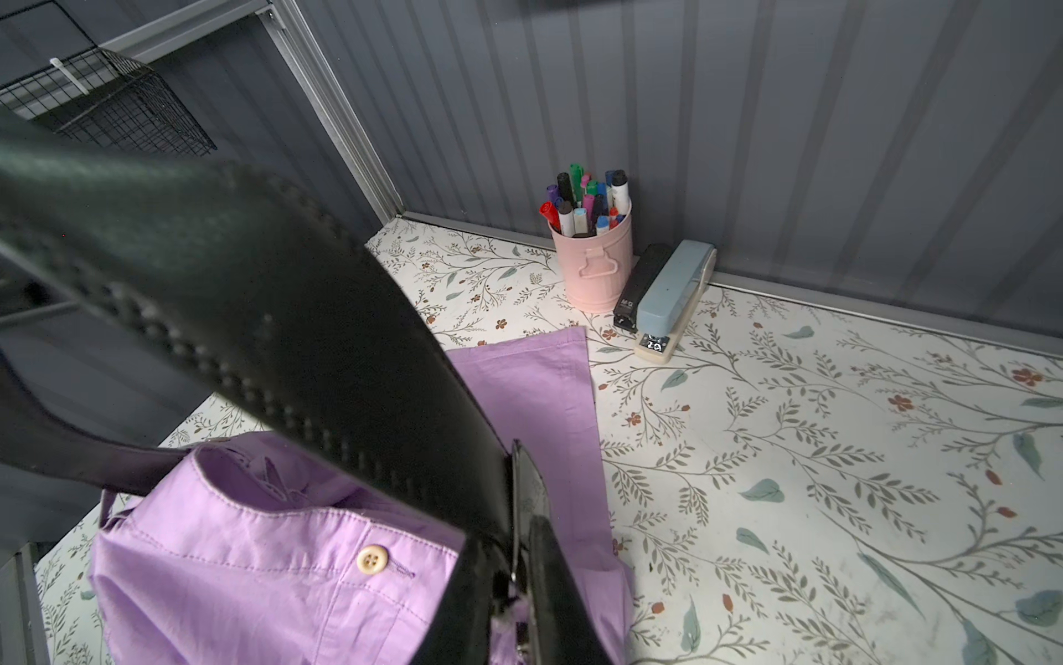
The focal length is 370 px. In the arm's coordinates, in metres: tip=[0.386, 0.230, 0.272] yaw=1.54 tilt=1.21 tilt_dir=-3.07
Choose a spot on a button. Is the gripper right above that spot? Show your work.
Button: at (374, 555)
Spot straight below the gripper: (517, 538)
Gap right in the image ~ -0.110 m
Gap up in the image ~ 0.024 m (measured in the arm's xy plane; from this camera angle, the point appears below the landing spot)
Image right, in the arm's axes = (cos(yaw), sin(yaw)) = (cos(1.54), sin(1.54)) = (0.031, 1.000)
Image up, in the arm's axes = (-sin(yaw), cos(yaw)) = (-1.000, 0.031)
Move = gap right * image right + gap up * image up = -0.110 * (0.031, 1.000) + 0.024 * (-1.000, 0.031) = (-0.027, -0.109) m
Target = tip + move = (0.386, 0.230) + (-0.027, -0.109) = (0.359, 0.121) m
Distance to move = sqrt((-0.027)**2 + (-0.109)**2) = 0.112 m
Lined up (within 0.02 m)? 0.112 >= 0.02, so no
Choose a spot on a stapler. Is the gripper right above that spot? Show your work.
Stapler: at (670, 301)
Spot straight below the gripper: (517, 538)
Gap right in the image ~ 0.108 m
Gap up in the image ~ 0.245 m
Image right, in the arm's axes = (cos(yaw), sin(yaw)) = (cos(1.54), sin(1.54)) = (0.031, 1.000)
Image up, in the arm's axes = (-sin(yaw), cos(yaw)) = (-1.000, 0.031)
Move = gap right * image right + gap up * image up = 0.108 * (0.031, 1.000) + 0.245 * (-1.000, 0.031) = (-0.242, 0.116) m
Target = tip + move = (0.386, 0.230) + (-0.242, 0.116) = (0.144, 0.346) m
Distance to move = sqrt((-0.242)**2 + 0.116**2) = 0.268 m
Lined up (within 0.02 m)? 0.268 >= 0.02, so no
